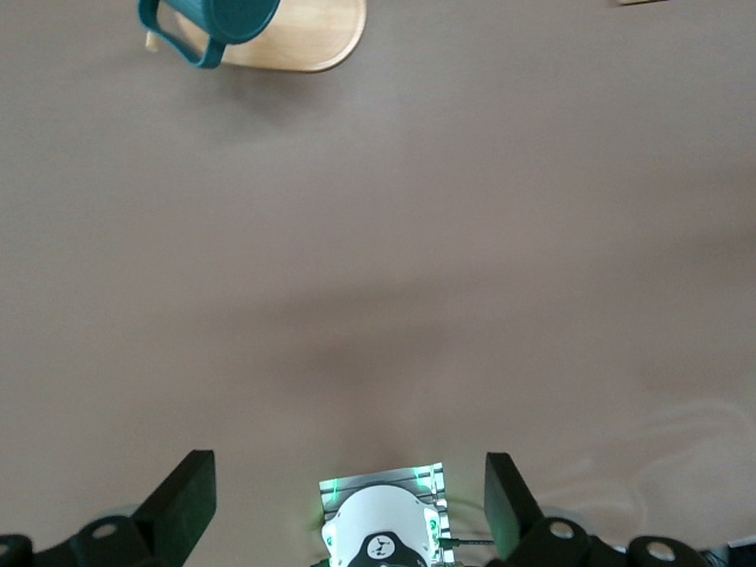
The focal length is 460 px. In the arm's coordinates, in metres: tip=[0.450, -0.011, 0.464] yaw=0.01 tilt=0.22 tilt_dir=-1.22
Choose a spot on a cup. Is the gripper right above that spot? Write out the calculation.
Cup: pixel (219, 18)
Going straight down, the gripper lands at: (347, 234)
Offset right in the image ≈ -0.083 m
Offset up in the image ≈ 0.198 m
Image right, in the arm's axes = (cos(yaw), sin(yaw)) = (cos(0.01), sin(0.01)) = (1.000, 0.010)
Image up, in the arm's axes = (-sin(yaw), cos(yaw)) = (-0.010, 1.000)
Move = offset right × image right + offset up × image up = -0.083 × (1.000, 0.010) + 0.198 × (-0.010, 1.000) = (-0.085, 0.197) m
Target = tip + move = (0.450, -0.011) + (-0.085, 0.197) = (0.365, 0.186) m
Distance to move = √((-0.085)² + 0.197²) = 0.215 m
Lined up (within 0.02 m)? 0.215 ≥ 0.02, so no
